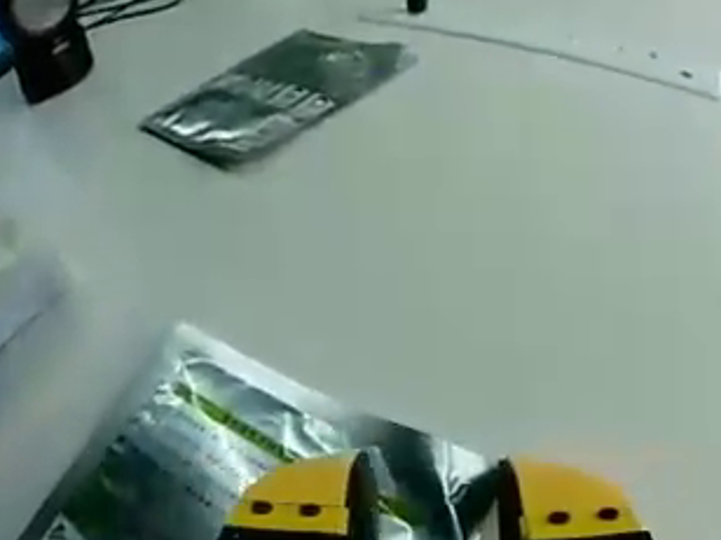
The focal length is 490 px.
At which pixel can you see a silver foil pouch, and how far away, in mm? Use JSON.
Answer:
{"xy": [158, 478], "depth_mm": 130}

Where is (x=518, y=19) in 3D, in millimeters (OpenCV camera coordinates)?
(124, -205, 354)

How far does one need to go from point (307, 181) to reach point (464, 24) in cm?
22.2

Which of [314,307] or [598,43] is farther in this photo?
[598,43]

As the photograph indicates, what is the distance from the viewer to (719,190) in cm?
18.8

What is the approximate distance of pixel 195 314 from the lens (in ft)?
0.592

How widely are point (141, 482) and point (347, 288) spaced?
0.099m

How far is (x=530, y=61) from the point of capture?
294mm

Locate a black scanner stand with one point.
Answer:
(40, 31)

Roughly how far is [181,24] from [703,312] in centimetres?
52.2

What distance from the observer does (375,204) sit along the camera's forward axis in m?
0.211

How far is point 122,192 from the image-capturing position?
24.5 cm

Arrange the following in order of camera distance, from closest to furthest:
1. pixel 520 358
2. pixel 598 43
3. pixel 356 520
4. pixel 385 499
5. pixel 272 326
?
pixel 356 520 < pixel 385 499 < pixel 520 358 < pixel 272 326 < pixel 598 43

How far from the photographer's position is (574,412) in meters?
0.134

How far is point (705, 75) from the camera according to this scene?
267mm

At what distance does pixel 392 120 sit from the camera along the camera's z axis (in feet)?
0.845

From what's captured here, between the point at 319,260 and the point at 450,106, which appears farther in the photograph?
the point at 450,106

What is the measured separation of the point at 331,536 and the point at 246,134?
0.225m

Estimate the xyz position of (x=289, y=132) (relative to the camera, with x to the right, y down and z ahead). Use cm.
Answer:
(-4.0, -7.2, 25.7)
